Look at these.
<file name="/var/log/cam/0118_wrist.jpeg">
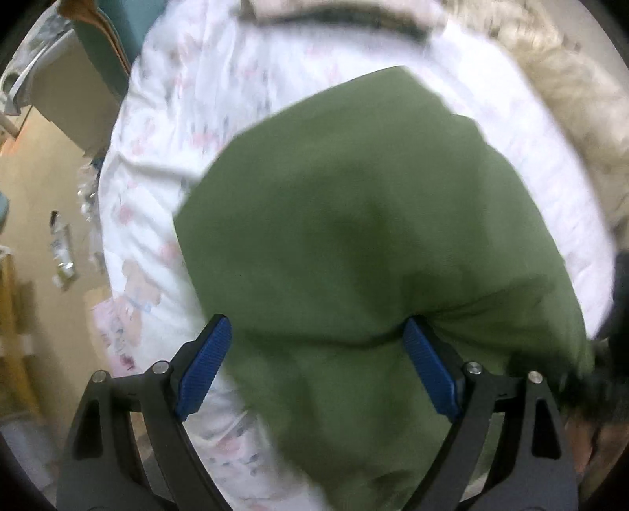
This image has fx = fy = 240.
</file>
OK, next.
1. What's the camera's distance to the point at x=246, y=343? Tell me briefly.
The camera is 0.137 m from the point at x=246, y=343.
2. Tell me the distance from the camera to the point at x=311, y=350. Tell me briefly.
Its depth is about 0.128 m.
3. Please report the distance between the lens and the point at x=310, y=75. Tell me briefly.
0.237 m.
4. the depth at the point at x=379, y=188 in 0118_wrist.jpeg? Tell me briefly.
About 0.102 m from the camera.
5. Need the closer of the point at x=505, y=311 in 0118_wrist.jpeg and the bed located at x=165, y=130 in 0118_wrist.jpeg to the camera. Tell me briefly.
Should be the point at x=505, y=311 in 0118_wrist.jpeg.
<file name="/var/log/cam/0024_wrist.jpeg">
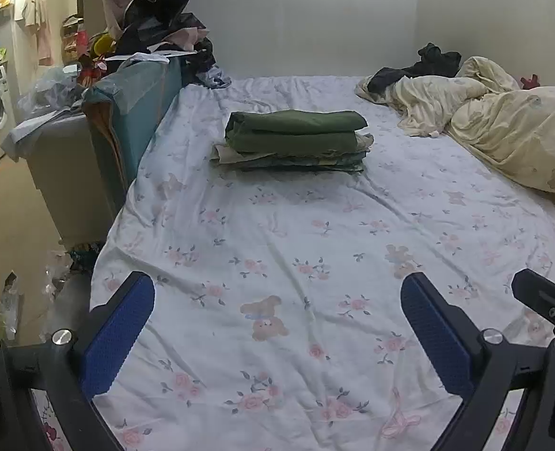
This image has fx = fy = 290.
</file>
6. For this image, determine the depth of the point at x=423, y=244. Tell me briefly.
Roughly 0.458 m from the viewpoint.
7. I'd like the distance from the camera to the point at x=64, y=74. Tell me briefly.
Depth: 0.664 m.
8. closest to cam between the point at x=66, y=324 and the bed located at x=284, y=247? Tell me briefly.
The bed located at x=284, y=247 is nearer the lens.
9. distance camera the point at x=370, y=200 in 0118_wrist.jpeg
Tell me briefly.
The depth is 0.104 m.
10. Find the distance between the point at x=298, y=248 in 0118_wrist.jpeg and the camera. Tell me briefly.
The camera is 0.121 m from the point at x=298, y=248 in 0118_wrist.jpeg.
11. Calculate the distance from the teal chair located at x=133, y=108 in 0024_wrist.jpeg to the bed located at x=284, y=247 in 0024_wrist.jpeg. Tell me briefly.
It's about 0.405 m.
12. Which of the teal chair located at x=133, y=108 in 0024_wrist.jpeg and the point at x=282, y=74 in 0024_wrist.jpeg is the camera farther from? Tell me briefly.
The point at x=282, y=74 in 0024_wrist.jpeg.
